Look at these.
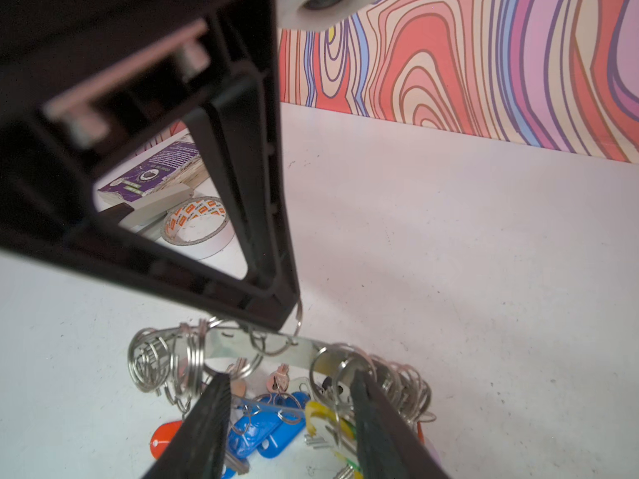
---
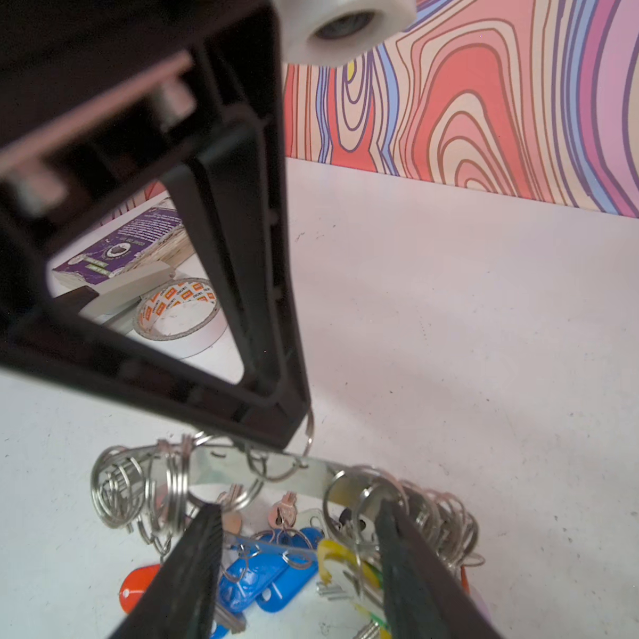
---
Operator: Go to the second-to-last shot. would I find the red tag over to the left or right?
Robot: left
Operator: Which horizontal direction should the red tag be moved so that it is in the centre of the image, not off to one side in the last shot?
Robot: right
